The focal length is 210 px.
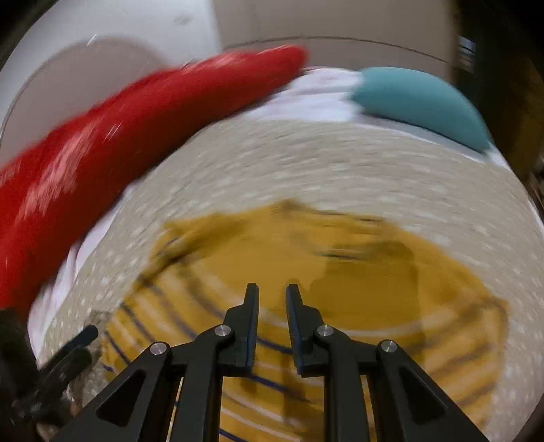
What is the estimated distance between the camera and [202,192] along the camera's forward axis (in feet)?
0.800

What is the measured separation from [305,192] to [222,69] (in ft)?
1.136

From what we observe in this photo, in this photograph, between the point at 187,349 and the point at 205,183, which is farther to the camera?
the point at 205,183

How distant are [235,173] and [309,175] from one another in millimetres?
90

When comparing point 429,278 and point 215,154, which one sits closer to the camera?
point 429,278

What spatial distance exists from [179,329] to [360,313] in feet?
0.454

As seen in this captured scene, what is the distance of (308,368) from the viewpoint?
0.196 feet

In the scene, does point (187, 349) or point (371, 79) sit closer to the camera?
point (187, 349)

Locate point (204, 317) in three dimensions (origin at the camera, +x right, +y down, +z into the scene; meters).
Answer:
(-0.052, 0.074, 0.145)

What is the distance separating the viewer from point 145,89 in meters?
0.281

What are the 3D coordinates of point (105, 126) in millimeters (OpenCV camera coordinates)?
(-276, -165, 243)

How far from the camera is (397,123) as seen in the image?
12.23 inches

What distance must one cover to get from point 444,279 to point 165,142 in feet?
1.422

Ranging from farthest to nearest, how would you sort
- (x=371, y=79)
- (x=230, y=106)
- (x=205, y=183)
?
(x=230, y=106) → (x=371, y=79) → (x=205, y=183)

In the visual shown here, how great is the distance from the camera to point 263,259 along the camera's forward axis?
6.77 inches

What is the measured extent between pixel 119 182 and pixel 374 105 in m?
0.481

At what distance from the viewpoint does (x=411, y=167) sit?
22.2 centimetres

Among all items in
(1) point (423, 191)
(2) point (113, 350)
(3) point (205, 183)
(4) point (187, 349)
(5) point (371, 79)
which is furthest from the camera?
(5) point (371, 79)

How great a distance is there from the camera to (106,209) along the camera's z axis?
0.283 meters

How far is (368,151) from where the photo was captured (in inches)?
9.63

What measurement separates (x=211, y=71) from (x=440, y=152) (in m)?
0.442

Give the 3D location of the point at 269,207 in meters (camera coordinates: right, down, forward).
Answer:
(-0.003, -0.014, 0.208)

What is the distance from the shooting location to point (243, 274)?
0.542 ft
